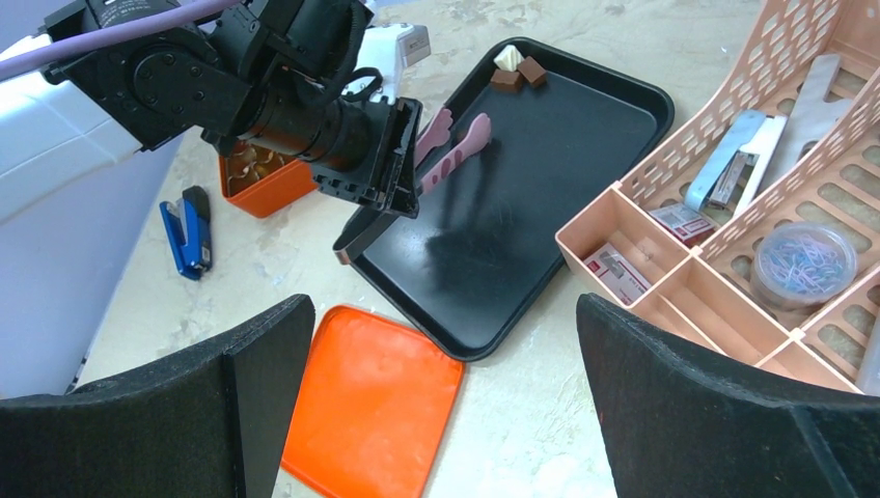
Is moving the gripper left a move toward the black tray at 463,264?
Options: No | Yes
Answer:
No
What displacement of the black tray at 463,264, in camera-frame left/right, up/down and forward/back, would make it coincide with the orange lid at 380,379?
Options: right: 0.089 m, then up: 0.123 m, then back: 0.012 m | right: 0.089 m, then down: 0.123 m, then back: 0.012 m | left: 0.089 m, then up: 0.123 m, then back: 0.012 m | left: 0.089 m, then down: 0.123 m, then back: 0.012 m
Answer:
left: 0.089 m, then down: 0.123 m, then back: 0.012 m
